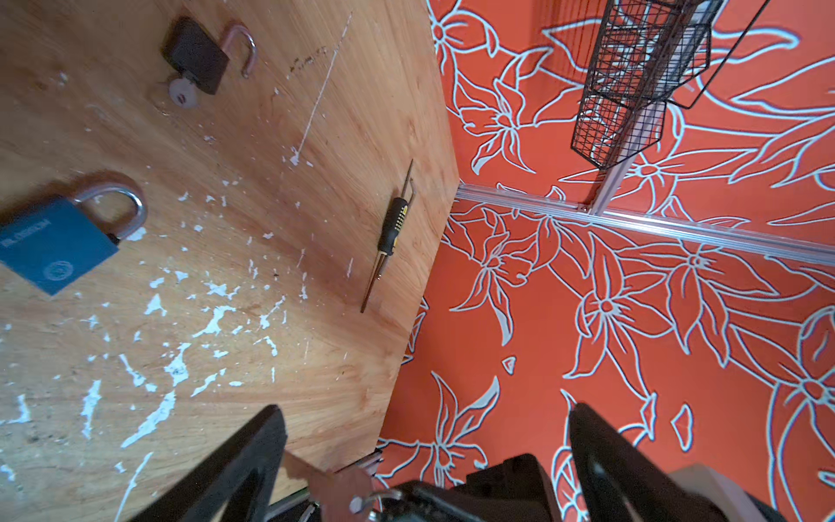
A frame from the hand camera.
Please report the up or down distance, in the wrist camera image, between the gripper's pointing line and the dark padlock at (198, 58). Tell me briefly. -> A correction of 10.7cm up.
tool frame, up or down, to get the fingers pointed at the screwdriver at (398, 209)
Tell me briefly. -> Move the gripper down.
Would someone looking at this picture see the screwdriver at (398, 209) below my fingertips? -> No.
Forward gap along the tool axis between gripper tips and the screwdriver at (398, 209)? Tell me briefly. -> I'd say 41.1cm.
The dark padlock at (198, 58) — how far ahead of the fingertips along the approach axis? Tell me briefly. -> 16.6cm from the fingertips.
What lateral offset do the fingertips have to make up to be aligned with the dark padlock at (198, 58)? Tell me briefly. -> Close to 14.7cm left.
